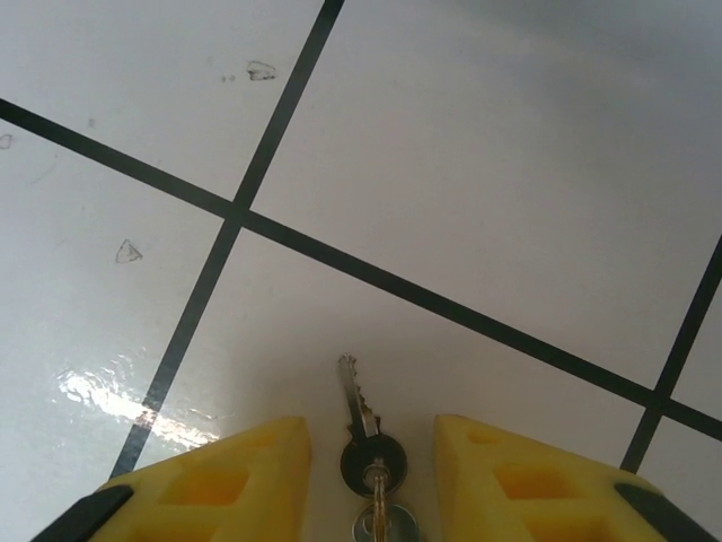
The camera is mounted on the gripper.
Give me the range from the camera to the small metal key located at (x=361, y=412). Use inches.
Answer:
3.7 in from the camera.
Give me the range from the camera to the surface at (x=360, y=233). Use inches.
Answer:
3.7 in from the camera.
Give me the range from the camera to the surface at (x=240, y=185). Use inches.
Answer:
3.7 in from the camera.
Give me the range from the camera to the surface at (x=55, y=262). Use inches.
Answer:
3.7 in from the camera.
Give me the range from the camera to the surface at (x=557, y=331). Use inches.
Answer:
3.8 in from the camera.
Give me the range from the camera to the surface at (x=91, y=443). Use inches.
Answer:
3.7 in from the camera.
